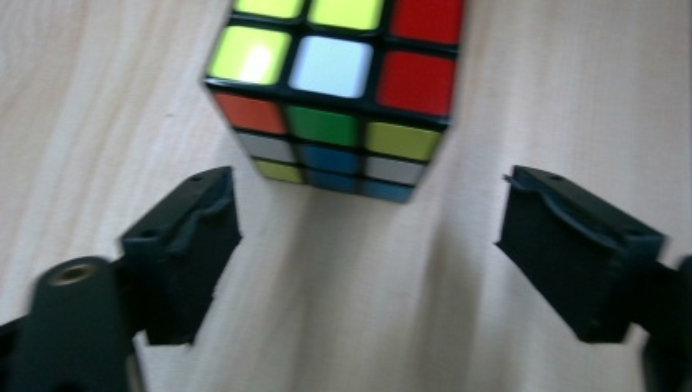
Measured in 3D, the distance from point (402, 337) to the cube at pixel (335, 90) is 8.1cm.
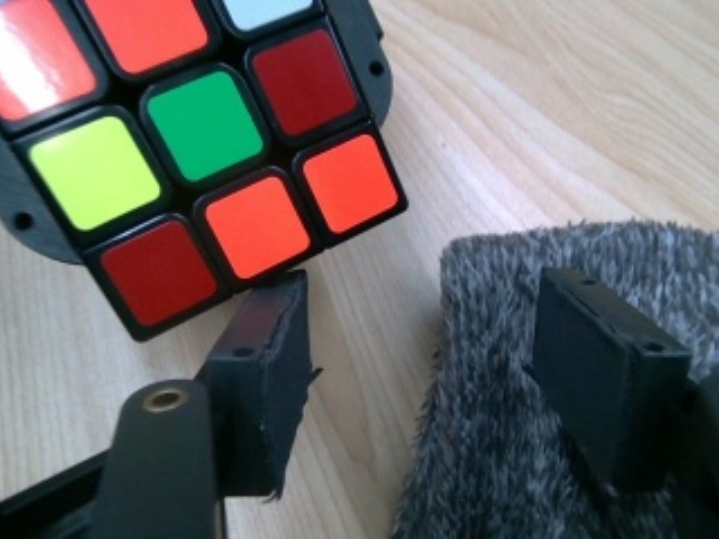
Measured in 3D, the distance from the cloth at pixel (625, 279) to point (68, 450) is 15.3cm.
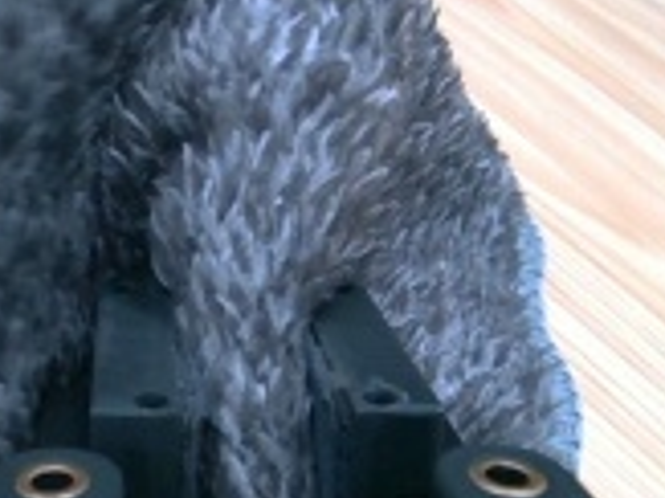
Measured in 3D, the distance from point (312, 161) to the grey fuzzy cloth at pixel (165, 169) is 1.5cm.
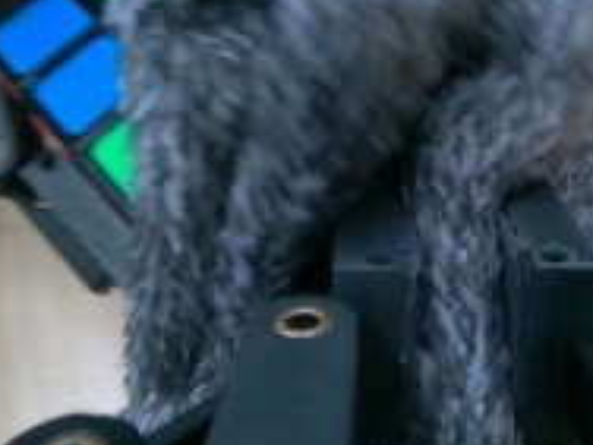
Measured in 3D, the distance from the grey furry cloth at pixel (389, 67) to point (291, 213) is 2.1cm.
